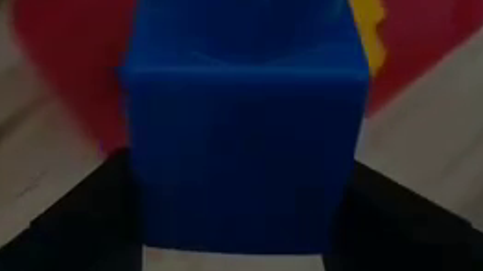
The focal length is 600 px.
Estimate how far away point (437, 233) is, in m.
0.073
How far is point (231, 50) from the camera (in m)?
0.075
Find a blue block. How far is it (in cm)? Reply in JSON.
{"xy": [244, 67], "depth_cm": 7.5}
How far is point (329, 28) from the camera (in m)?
0.077
